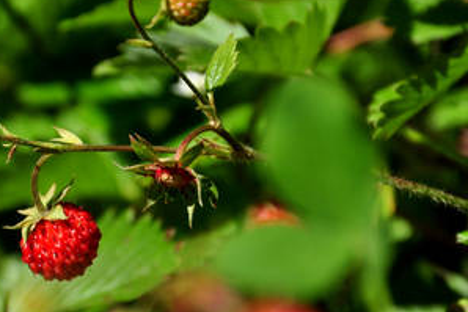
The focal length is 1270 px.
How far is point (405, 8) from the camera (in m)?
0.183
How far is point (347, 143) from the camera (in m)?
0.086
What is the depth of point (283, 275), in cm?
8.5
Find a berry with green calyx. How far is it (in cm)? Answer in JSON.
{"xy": [58, 239], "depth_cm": 15.0}
